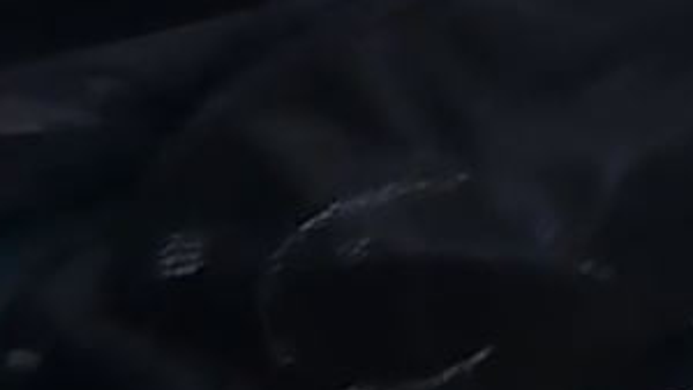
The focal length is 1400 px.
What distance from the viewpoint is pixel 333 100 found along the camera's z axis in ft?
1.318

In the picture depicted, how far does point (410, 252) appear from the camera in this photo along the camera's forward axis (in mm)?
369

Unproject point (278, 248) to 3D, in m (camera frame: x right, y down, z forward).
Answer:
(-0.018, 0.014, 0.377)

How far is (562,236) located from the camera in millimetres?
374

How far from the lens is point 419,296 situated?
368 mm

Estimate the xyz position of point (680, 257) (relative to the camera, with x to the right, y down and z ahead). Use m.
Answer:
(0.091, 0.017, 0.378)

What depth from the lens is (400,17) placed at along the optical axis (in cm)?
40.8

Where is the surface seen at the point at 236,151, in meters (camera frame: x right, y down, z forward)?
(-0.030, -0.012, 0.396)

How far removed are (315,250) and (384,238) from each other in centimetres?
1.9

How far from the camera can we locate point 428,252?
14.54 inches

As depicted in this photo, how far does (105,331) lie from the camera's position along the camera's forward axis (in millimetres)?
395

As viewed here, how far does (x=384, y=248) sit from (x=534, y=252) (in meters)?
0.040

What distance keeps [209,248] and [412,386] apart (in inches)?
2.72

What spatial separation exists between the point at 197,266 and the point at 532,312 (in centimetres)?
9.2

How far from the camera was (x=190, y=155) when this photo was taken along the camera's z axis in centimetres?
41.0

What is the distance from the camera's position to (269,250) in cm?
37.8
